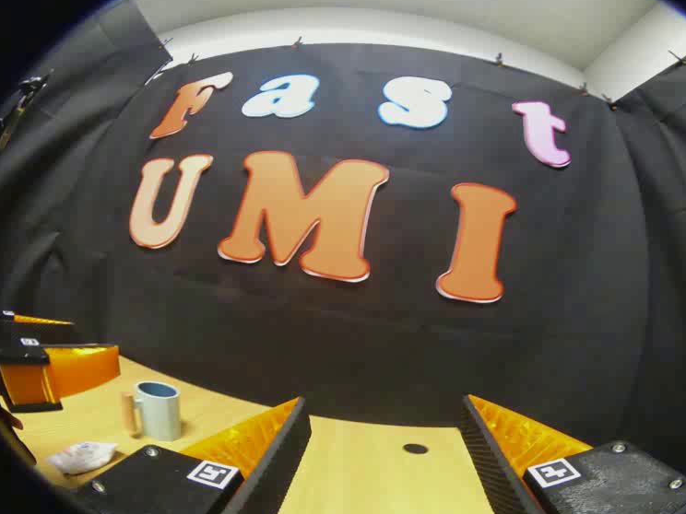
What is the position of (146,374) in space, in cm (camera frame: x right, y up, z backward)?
(-55.0, -34.0, -60.7)

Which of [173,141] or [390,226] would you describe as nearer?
[390,226]

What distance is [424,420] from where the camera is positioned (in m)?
0.565

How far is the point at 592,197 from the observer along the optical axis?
548 mm

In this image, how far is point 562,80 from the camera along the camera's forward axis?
0.611m

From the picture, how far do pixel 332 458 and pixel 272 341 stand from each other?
0.318 m

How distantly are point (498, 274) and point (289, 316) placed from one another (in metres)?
0.462

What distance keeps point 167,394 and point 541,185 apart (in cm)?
91.7

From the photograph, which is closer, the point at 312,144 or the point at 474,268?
the point at 474,268

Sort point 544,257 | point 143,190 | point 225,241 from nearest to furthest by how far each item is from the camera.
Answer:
point 544,257 → point 225,241 → point 143,190

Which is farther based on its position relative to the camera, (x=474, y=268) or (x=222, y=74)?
(x=222, y=74)

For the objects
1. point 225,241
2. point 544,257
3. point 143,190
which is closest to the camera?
point 544,257

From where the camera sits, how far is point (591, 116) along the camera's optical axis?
1.902ft

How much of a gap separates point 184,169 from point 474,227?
30.22 inches

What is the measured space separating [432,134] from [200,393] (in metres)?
0.909

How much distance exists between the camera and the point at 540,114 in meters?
0.606

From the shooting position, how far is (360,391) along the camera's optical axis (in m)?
0.592

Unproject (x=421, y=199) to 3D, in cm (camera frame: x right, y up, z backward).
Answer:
(16.6, 14.2, -60.8)

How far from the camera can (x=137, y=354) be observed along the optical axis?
2.202 feet

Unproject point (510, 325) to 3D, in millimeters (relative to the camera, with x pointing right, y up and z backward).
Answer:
(356, -165, -545)

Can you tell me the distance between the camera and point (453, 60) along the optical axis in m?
0.671

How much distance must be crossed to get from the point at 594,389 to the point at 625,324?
0.215 m

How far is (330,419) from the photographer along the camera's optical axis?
1.932ft
